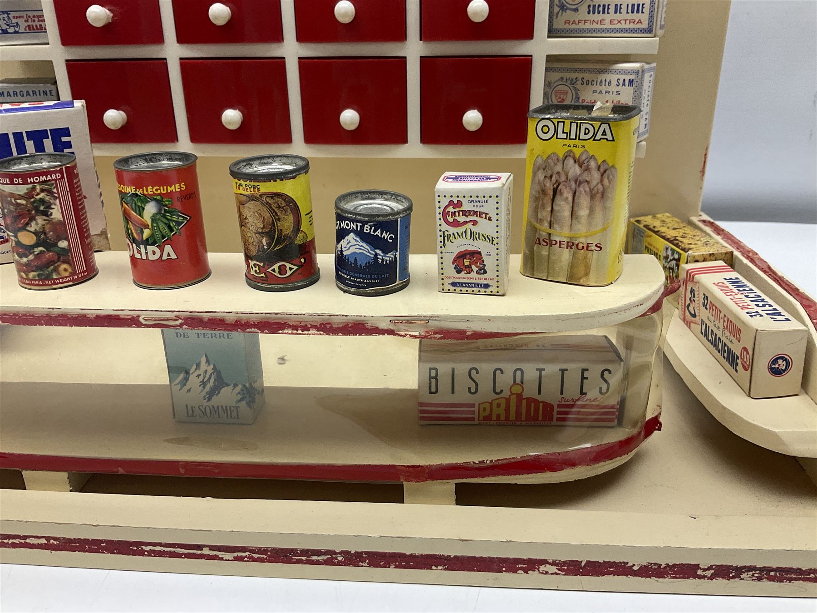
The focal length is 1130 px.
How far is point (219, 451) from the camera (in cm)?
31.1
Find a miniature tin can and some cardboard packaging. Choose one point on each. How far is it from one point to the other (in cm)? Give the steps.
Miniature tin can: pixel (578, 192), depth ~ 28.4 cm
Cardboard packaging: pixel (521, 382), depth ~ 31.1 cm
Difference in the image plane ~ 5.1 cm
Depth difference = 31.1 - 28.4 = 2.7 cm
Total distance = sqrt(difference in the image plane**2 + depth difference**2) = sqrt(5.1**2 + 2.7**2) = 5.8 cm
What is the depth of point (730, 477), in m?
0.315
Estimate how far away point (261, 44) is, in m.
0.358
